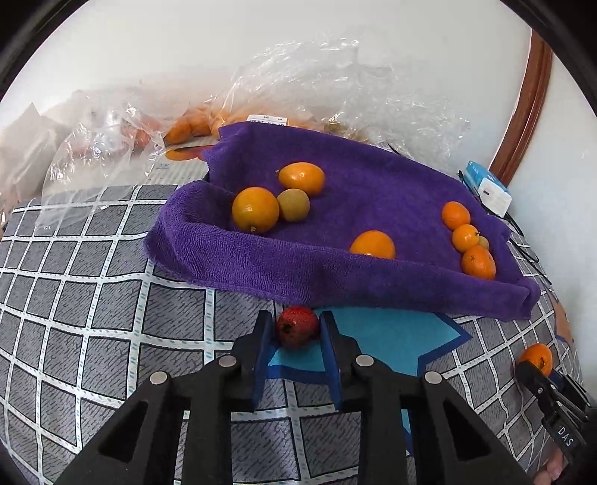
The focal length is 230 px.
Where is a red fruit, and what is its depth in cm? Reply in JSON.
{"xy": [297, 325], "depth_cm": 11.2}
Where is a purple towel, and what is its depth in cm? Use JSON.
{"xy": [301, 263], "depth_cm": 11.7}
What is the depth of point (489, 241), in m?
0.211
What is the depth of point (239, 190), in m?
0.183
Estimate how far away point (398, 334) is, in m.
0.136
